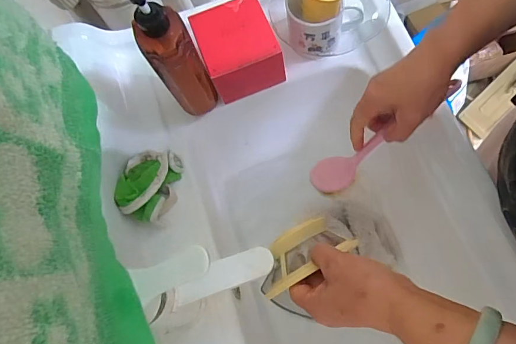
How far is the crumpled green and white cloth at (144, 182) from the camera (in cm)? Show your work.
Opposite edges: (150, 150), (150, 222)
Physical size ≈ 9.3 cm
Size in pixels = 222 - 150 = 72 px
Focal length ≈ 390 px
Distance = focal length · physical size / size in pixels = 390 · 9.3 / 72 = 50.4 cm
